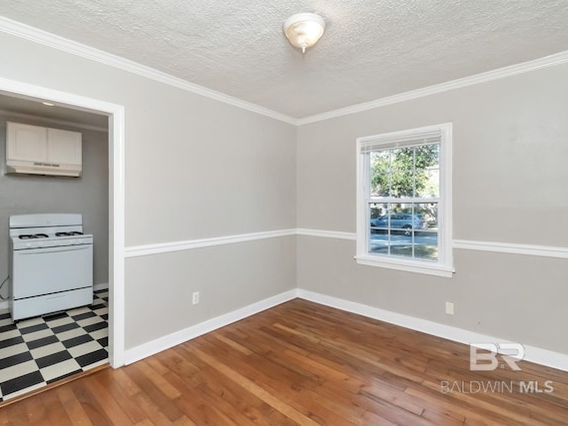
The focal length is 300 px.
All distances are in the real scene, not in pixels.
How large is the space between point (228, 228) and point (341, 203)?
1.41m

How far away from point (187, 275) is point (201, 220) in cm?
55

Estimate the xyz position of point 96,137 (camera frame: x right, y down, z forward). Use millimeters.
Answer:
(-2746, -1110, 4278)

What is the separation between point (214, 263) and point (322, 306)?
5.03 ft

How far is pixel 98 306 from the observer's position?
3689 millimetres

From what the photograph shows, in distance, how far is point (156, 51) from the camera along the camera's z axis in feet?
7.25

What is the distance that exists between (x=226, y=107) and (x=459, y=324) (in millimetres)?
3180

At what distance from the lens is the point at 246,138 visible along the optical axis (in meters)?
3.42

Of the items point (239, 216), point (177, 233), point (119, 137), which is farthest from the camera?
point (239, 216)

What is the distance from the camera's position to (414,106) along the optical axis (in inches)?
121

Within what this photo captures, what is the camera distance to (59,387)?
6.78 ft

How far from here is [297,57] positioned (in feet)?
7.62

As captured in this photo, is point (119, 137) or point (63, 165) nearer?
point (119, 137)

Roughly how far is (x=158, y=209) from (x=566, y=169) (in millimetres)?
3327

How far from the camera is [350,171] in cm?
357

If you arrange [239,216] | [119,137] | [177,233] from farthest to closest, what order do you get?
[239,216] > [177,233] > [119,137]

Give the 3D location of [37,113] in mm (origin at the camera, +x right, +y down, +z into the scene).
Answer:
(-2996, -1213, 3535)

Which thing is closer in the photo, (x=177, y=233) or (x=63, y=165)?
(x=177, y=233)

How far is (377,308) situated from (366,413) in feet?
5.23

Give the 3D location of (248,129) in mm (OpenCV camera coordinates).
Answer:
(-420, -975, 3445)

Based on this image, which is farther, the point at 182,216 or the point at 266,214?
the point at 266,214

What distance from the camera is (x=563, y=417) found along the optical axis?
73.8 inches

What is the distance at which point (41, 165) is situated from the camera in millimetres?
3557
